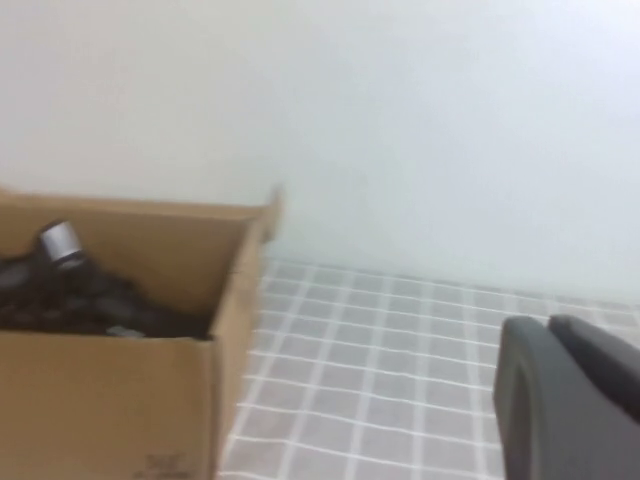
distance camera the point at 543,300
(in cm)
I'd say 72.2 centimetres.
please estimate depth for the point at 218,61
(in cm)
It's roughly 66.2 centimetres from the lens.
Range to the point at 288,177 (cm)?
The camera is 70.9 centimetres from the point at 288,177.
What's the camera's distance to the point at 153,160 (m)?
The camera is 0.731 metres from the point at 153,160.
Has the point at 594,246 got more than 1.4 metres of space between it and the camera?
no
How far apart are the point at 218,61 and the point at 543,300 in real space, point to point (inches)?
Around 18.4 inches, point to point.
